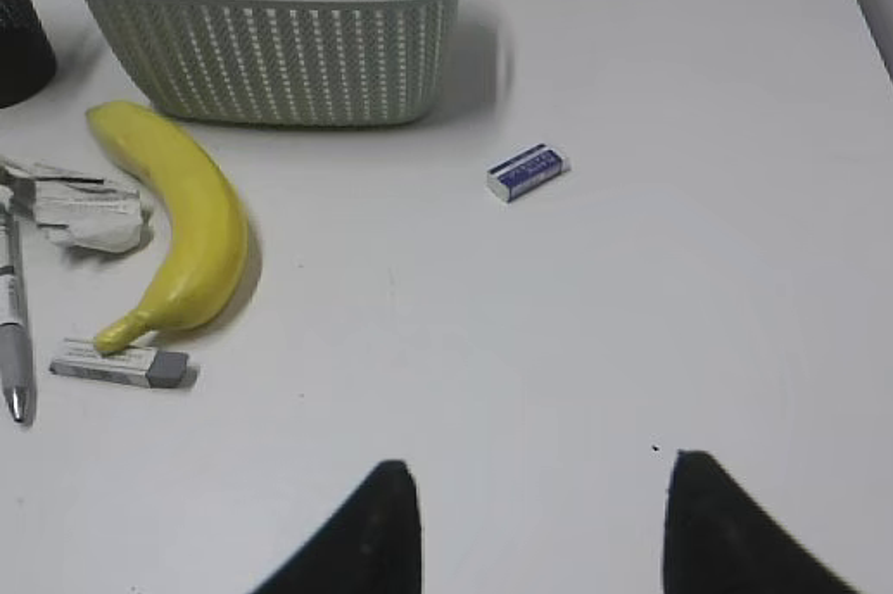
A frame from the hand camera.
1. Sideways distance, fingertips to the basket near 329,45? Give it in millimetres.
left: 110 mm
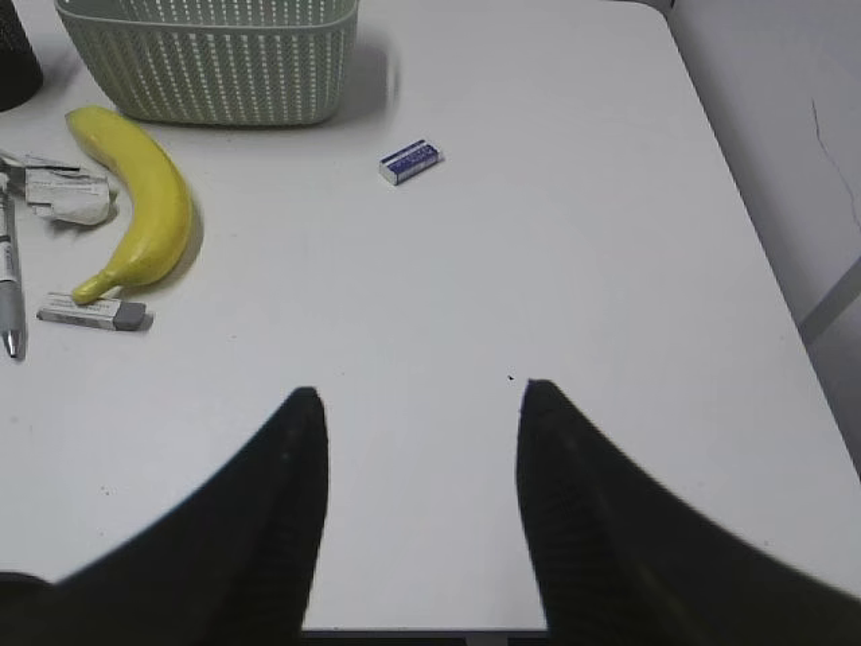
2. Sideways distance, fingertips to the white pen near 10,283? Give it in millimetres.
left: 245 mm
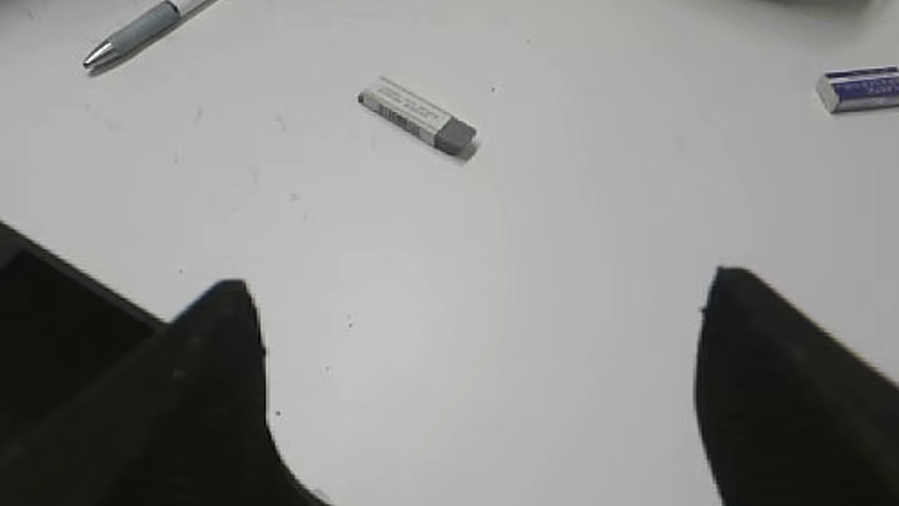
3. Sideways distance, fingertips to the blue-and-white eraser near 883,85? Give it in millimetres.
right: 210 mm
